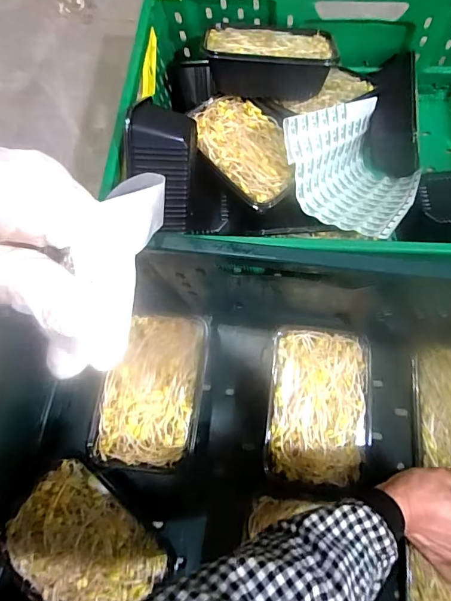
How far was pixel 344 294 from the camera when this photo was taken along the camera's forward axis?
439 millimetres

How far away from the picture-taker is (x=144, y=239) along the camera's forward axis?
317 mm

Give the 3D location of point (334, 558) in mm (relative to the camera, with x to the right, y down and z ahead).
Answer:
(85, 185, 344)

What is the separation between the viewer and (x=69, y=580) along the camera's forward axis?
52.1 cm

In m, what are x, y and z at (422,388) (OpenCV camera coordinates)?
(0.245, 0.100, 0.519)

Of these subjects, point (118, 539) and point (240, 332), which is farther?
point (240, 332)

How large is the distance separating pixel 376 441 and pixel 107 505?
0.331m

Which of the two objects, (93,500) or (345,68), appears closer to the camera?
(93,500)

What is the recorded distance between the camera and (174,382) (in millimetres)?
550

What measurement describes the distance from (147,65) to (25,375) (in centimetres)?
43.4

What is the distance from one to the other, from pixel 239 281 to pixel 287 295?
0.220 feet

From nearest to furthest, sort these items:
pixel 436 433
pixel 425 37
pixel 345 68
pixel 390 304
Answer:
pixel 390 304 → pixel 436 433 → pixel 425 37 → pixel 345 68

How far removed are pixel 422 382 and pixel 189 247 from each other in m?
0.354

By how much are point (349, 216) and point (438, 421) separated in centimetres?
27.0

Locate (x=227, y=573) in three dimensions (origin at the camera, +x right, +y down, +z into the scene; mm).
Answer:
(6, 174, 317)

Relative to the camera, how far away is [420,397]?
51.9 cm

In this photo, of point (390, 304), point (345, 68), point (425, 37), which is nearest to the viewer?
point (390, 304)

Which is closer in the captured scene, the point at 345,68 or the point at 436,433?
the point at 436,433

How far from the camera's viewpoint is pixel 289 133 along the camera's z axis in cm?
48.3

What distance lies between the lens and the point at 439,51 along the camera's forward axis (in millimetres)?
598

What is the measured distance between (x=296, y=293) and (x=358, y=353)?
14.3 cm

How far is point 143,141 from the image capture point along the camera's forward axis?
453 mm

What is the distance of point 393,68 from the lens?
0.603m
